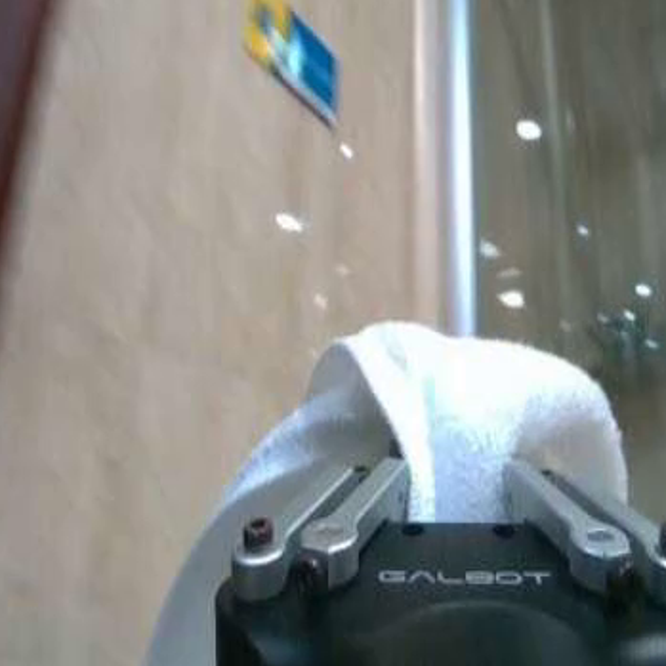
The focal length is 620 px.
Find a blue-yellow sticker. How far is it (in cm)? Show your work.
Location: (279, 41)
Endpoints: (249, 8), (336, 101)
Apparent size = √((336 - 249)² + (101 - 8)²) = 127 px
Physical size ≈ 11.0 cm
Distance from the camera = focal length × physical size / apparent size = 620 × 11.0 / 127 = 53.7 cm
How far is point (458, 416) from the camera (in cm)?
16.6
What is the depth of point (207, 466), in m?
0.418
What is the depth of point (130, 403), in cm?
37.7
